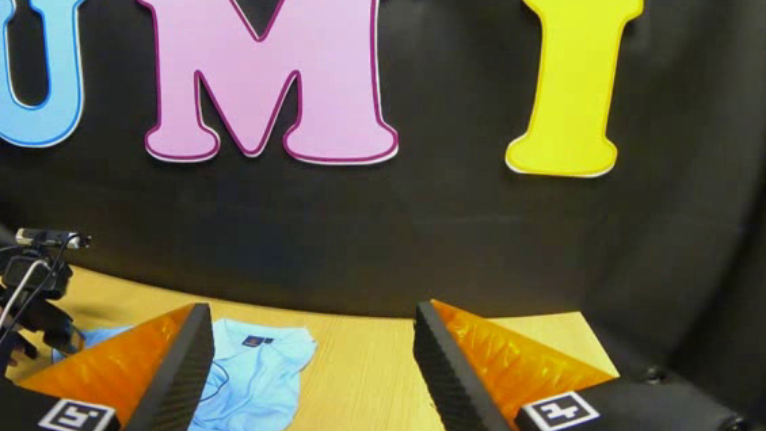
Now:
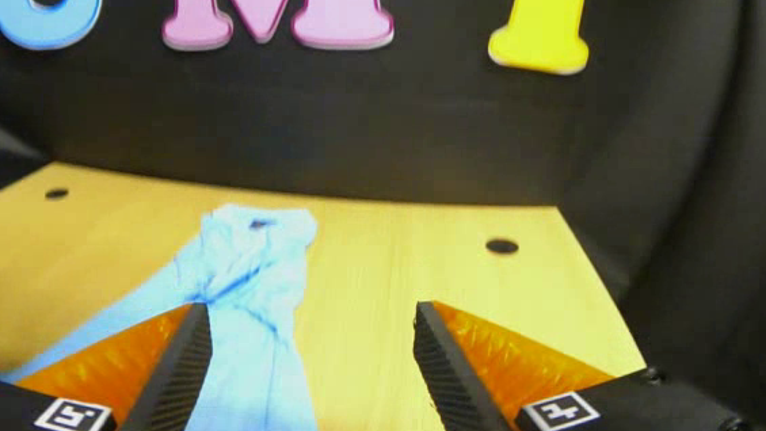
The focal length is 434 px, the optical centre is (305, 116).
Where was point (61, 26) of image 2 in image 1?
[44, 125]
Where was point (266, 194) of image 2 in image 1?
[263, 309]
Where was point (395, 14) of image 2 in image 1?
[399, 126]
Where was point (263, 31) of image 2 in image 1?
[253, 146]
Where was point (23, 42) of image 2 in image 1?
[8, 138]
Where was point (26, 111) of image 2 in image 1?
[15, 206]
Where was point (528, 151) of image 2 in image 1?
[550, 260]
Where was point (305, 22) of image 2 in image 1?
[299, 136]
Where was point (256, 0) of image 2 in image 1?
[245, 111]
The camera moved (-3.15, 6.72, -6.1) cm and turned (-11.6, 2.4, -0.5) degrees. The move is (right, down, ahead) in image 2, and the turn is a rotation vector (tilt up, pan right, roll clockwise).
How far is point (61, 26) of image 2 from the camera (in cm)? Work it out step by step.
In image 1: (44, 125)
Lens distortion: too large to triangulate
Estimated depth ≈ 67.2 cm
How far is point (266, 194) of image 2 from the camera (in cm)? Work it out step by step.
In image 1: (263, 309)
Lens distortion: too large to triangulate
Estimated depth ≈ 82.3 cm
